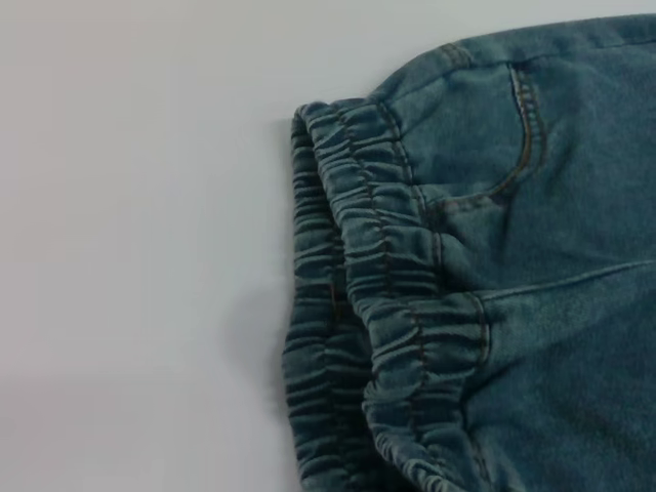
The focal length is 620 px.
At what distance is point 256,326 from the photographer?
265mm

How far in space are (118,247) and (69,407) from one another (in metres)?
0.071

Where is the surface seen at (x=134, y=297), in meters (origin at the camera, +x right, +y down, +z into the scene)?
(-0.080, 0.021, 0.268)

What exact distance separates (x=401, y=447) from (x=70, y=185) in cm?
18.8

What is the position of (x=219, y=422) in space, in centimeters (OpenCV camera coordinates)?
(-4.0, 6.8, 24.6)

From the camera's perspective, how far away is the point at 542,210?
0.972 ft

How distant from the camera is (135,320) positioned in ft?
0.864

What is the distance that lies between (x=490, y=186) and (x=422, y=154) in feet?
0.117

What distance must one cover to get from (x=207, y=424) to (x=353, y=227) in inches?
3.96

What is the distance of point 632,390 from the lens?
0.850 feet

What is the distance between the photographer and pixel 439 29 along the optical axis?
351 millimetres

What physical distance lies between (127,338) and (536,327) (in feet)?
0.544

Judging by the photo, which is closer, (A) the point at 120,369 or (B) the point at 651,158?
(A) the point at 120,369

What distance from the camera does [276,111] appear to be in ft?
1.044

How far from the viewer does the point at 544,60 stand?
0.341 m

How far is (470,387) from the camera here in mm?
248

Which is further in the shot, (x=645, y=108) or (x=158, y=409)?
(x=645, y=108)

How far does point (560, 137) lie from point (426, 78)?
74 mm

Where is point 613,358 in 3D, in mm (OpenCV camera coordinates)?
(123, 46, 265)

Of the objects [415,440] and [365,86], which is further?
[365,86]

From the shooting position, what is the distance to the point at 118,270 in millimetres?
274
